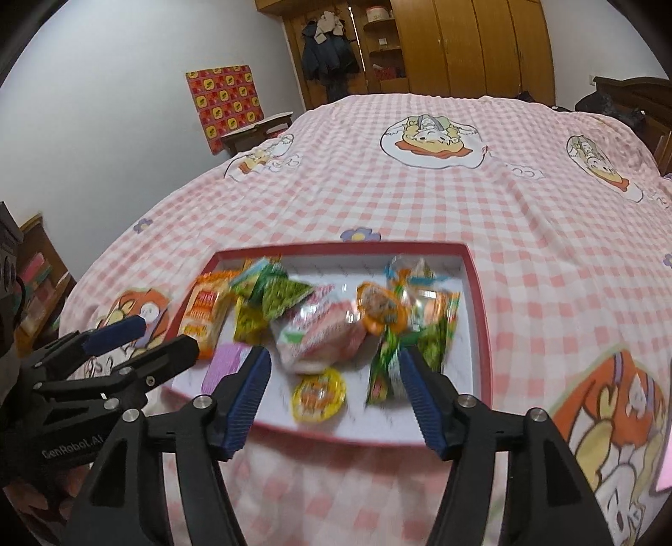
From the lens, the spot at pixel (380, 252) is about 251 mm away.
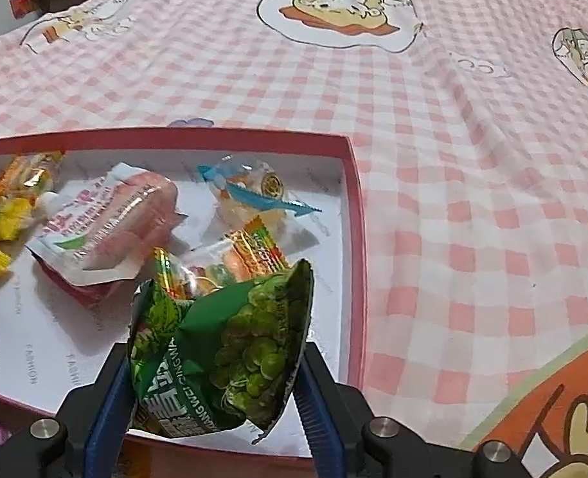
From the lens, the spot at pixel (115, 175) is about 196 mm away.
